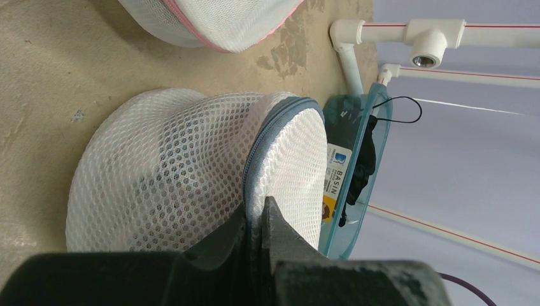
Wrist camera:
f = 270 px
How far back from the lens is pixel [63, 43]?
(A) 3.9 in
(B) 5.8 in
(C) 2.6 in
B
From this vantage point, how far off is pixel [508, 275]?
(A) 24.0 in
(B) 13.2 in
A
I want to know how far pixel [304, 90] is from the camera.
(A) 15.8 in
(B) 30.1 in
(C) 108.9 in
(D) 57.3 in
A
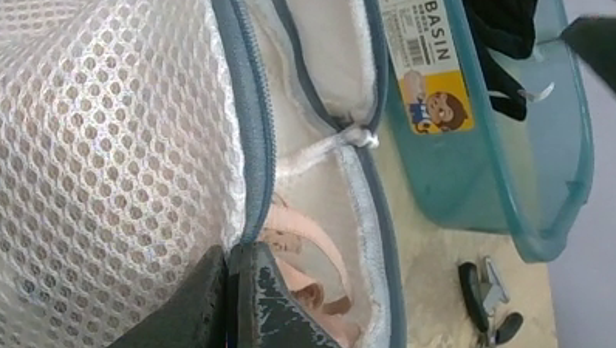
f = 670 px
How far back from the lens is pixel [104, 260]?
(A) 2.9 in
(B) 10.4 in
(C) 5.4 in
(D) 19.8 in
C
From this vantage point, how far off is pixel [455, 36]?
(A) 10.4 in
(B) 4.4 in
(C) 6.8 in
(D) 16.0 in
D
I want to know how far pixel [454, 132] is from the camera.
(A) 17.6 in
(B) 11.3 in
A
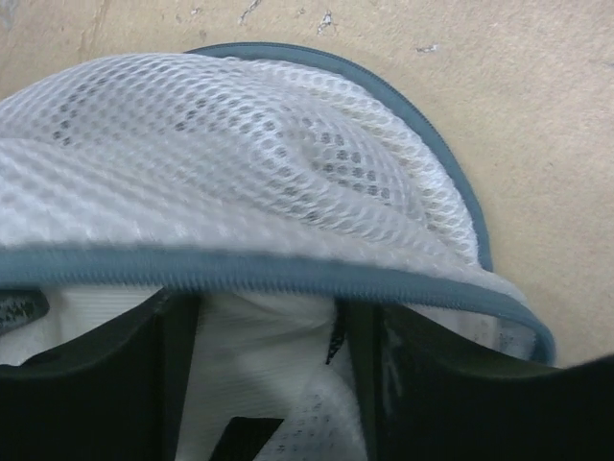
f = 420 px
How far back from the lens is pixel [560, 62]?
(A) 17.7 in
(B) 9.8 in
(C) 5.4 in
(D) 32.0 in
C
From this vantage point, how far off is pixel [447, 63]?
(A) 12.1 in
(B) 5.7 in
B
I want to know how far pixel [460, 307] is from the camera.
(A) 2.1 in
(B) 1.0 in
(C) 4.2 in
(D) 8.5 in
C
